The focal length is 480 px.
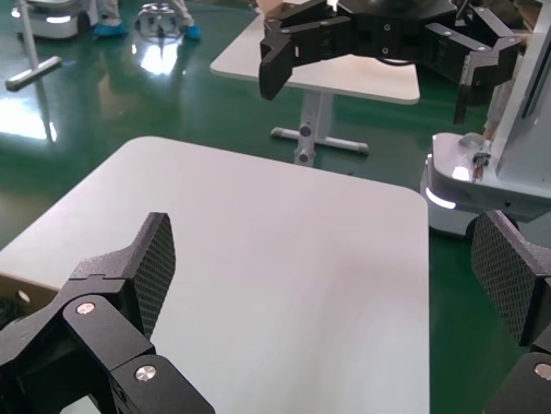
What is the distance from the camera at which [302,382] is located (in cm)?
53.4

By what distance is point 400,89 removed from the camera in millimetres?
1352

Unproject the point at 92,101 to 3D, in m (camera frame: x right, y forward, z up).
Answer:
(-1.107, 2.881, 0.641)

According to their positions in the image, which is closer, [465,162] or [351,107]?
[465,162]

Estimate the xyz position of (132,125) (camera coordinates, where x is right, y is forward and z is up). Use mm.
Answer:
(-791, 2641, 454)

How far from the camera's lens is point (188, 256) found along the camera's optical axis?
0.701 metres

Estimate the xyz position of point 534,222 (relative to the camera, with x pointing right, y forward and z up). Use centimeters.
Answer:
(103.9, 187.2, -6.2)

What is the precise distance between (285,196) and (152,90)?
8.149ft

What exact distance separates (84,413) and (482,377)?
1.382 meters

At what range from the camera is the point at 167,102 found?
2.942 metres

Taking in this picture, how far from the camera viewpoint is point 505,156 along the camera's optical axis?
1.814m

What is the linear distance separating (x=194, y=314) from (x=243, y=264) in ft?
0.372

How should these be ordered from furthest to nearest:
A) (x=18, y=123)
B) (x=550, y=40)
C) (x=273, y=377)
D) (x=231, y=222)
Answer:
(x=18, y=123) → (x=550, y=40) → (x=231, y=222) → (x=273, y=377)

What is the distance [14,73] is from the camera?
3129 mm

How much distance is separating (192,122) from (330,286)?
7.215 feet

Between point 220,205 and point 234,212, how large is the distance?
2.7 centimetres

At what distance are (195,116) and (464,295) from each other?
177.2 cm

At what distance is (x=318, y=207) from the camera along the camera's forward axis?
83.5 cm

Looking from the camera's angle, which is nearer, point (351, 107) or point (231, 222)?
point (231, 222)

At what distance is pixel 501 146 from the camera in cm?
184.5

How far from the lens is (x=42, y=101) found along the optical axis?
2826 millimetres

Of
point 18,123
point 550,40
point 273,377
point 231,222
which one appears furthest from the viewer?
point 18,123
